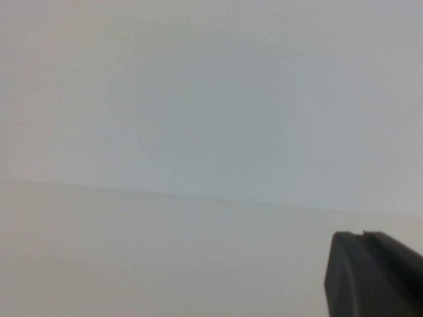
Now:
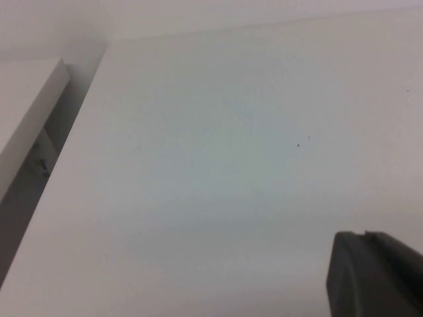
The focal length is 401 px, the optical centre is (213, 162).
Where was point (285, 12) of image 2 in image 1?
[201, 207]
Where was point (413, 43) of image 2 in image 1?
[300, 269]
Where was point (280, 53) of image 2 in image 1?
[192, 257]
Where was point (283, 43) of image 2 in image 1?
[196, 244]
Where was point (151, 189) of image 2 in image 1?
out of view
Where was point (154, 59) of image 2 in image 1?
[73, 239]
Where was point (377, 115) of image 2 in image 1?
out of view
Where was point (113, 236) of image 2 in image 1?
out of view
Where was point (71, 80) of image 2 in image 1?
out of view
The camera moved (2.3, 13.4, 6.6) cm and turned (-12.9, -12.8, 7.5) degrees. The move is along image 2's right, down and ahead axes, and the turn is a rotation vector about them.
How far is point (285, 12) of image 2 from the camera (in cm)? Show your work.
In image 1: (201, 207)
Lens distortion: small
With the camera's turn undone = (201, 207) rotated by (12.9, 12.8, -7.5) degrees = (292, 111)
Disparity in y = 111 − 12 = 99 px
Pixels from centre = 111 − 162 = -51 px
Depth = (focal length × move down − pixels from centre × move ahead) ÷ disparity = (401 × 13.4 − (-51) × 6.6) ÷ 99 = (5373.4 − (-336.6)) ÷ 99 = 5710 ÷ 99 = 57.7 cm
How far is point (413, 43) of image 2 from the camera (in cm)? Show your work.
In image 1: (300, 269)
Lens distortion: small
With the camera's turn undone = (300, 269) rotated by (12.9, 12.8, -7.5) degrees = (404, 162)
Disparity in y = 162 − 43 = 119 px
Pixels from centre = 162 − 162 = 0 px
Depth = (focal length × move down − pixels from centre × move ahead) ÷ disparity = (401 × 13.4 − 0 × 6.6) ÷ 119 = (5373.4 − 0) ÷ 119 = 5373.4 ÷ 119 = 45.2 cm
